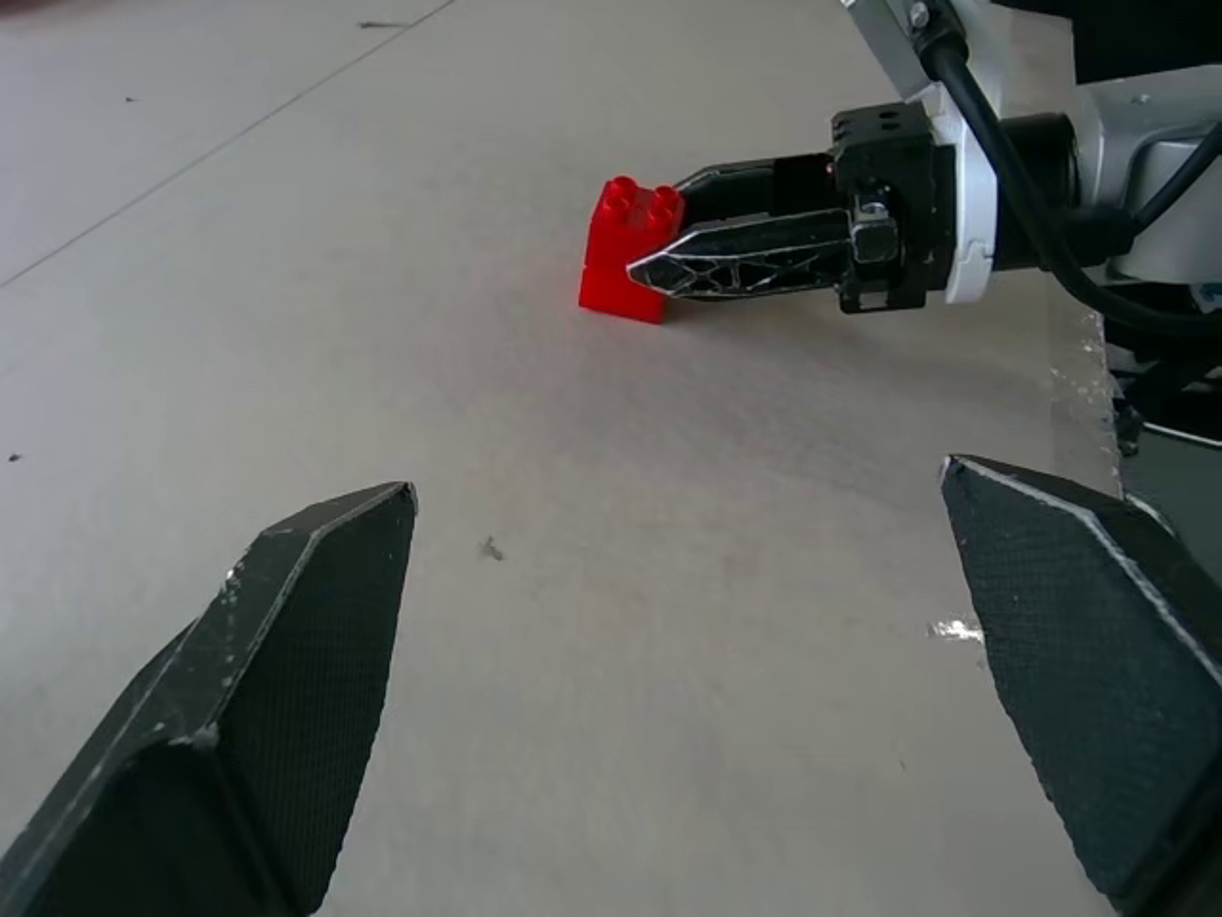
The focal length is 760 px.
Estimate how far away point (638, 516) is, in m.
0.220
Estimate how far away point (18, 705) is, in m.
0.169
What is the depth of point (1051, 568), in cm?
7.8
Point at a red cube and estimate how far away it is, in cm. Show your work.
Location: (623, 251)
Edge pixels: (617, 315), (642, 188)
Size in the image = √((642 - 617)² + (315 - 188)²) = 129 px
Actual size ≈ 4.6 cm
Distance = focal length × actual size / size in the image = 760 × 4.6 / 129 = 27.1 cm
